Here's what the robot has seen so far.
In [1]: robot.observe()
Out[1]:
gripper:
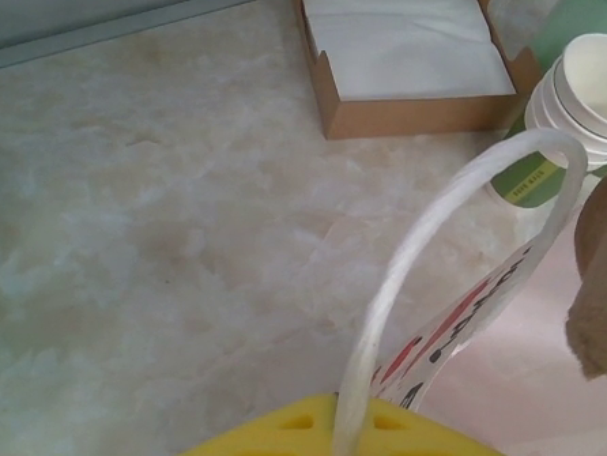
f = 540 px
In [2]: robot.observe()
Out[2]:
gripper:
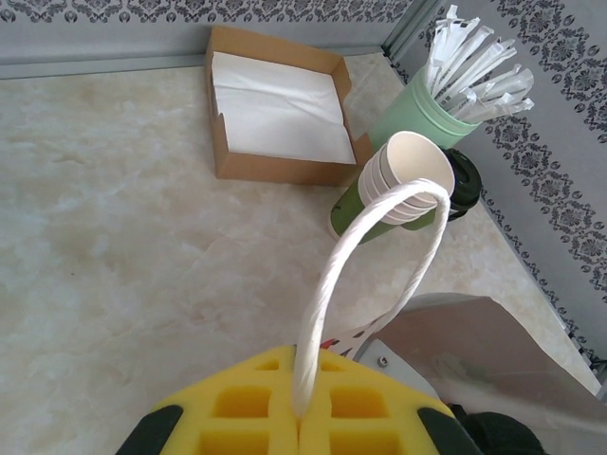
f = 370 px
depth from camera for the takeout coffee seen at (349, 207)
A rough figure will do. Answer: 18 inches.
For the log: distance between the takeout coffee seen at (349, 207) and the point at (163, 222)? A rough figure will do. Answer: 8 inches.
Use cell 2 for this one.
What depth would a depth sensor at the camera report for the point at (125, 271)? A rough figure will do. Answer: 15 inches.
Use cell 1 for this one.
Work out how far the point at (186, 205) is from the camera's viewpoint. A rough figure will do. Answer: 18 inches.
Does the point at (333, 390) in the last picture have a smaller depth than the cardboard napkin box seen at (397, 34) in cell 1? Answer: Yes.
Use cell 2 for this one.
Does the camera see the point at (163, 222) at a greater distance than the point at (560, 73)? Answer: No.
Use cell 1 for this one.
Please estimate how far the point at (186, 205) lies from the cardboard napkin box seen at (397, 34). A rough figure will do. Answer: 11 inches.
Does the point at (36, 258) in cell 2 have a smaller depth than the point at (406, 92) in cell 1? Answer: Yes.
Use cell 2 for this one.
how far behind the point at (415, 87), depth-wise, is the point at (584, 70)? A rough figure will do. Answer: 4 inches.
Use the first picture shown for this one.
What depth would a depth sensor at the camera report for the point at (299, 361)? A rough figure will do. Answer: 16 inches.
